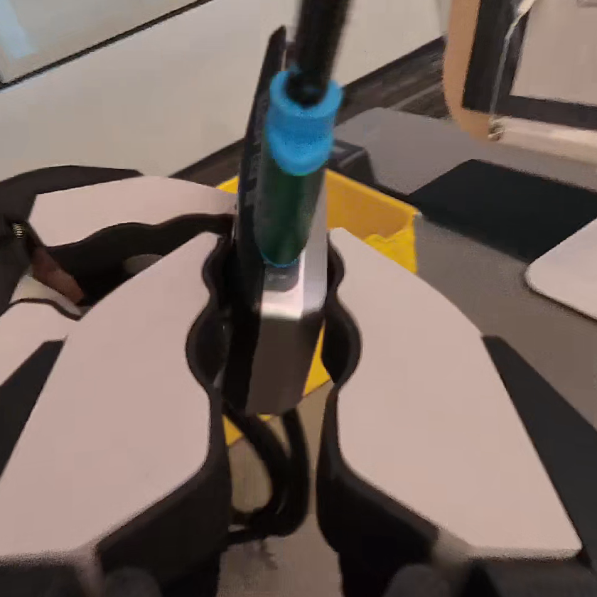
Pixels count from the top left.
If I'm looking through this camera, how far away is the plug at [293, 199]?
0.090 m
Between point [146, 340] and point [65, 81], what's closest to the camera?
point [146, 340]
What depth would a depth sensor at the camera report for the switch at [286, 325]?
0.106 m
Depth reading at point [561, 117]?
0.340 m
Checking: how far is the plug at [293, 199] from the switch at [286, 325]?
0.026 m
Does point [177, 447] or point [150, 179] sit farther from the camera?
point [150, 179]
